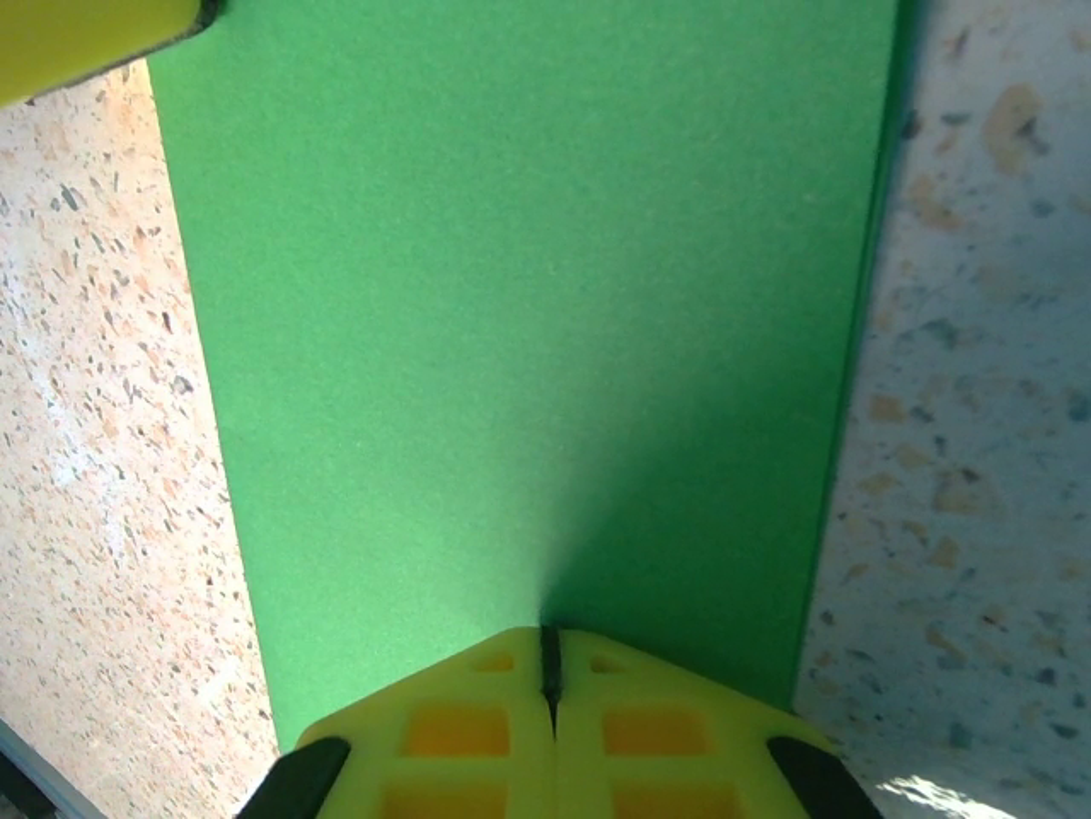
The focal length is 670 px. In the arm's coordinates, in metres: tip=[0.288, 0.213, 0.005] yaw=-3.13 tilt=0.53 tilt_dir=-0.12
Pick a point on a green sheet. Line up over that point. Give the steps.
Green sheet: at (524, 255)
Where the gripper would land: (560, 661)
Offset right in the image ≈ -0.003 m
Offset up in the image ≈ 0.056 m
Image right, in the arm's axes = (cos(yaw), sin(yaw)) = (cos(-3.13), sin(-3.13)) = (-1.000, -0.012)
Image up, in the arm's axes = (-sin(yaw), cos(yaw)) = (0.012, -1.000)
Move = offset right × image right + offset up × image up = -0.003 × (-1.000, -0.012) + 0.056 × (0.012, -1.000) = (0.004, -0.056) m
Target = tip + move = (0.288, 0.213) + (0.004, -0.056) = (0.292, 0.157) m
Length of the move = √(0.004² + (-0.056)²) = 0.056 m
Already lined up (within 0.02 m)? 0.056 ≥ 0.02, so no
